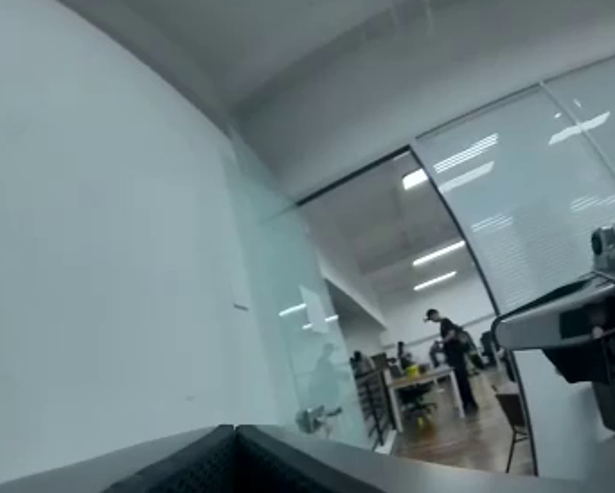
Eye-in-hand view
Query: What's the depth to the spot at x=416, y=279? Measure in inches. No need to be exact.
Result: Depth: 259in.
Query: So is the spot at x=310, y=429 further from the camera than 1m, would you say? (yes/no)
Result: no
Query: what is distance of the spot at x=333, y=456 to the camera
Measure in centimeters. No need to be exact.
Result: That's 7cm.
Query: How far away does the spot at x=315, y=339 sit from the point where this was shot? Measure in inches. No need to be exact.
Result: About 46in from the camera.
